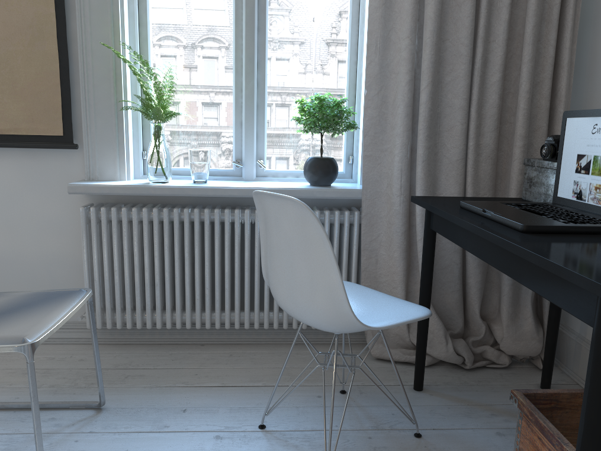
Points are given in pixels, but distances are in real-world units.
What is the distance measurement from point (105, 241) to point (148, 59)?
0.83m

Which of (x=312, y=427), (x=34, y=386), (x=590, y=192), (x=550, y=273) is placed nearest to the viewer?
(x=550, y=273)

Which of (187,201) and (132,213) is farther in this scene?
(187,201)

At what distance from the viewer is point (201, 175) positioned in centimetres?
228

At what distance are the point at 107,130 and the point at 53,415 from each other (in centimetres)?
117

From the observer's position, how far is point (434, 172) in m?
2.16

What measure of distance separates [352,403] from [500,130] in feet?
4.17

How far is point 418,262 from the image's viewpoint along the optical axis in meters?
2.26

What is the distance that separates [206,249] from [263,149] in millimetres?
545

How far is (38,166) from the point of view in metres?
2.31

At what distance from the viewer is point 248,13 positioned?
91.3 inches

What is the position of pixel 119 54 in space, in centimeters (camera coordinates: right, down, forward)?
(-72, -68, 210)

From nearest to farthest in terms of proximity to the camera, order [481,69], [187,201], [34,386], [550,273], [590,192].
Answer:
1. [550,273]
2. [34,386]
3. [590,192]
4. [481,69]
5. [187,201]

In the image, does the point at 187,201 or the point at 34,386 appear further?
the point at 187,201

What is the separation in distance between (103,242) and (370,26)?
1.41 m

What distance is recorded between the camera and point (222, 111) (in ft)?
7.99

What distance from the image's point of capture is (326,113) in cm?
217

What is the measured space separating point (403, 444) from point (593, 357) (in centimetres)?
91

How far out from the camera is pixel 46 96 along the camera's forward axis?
222cm

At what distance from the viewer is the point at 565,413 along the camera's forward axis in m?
1.49

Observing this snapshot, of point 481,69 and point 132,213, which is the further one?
point 132,213

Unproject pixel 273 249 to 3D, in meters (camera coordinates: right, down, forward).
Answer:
(-0.08, 0.07, 1.56)

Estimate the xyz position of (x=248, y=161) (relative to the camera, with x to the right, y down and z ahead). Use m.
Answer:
(-0.24, -0.30, 2.43)
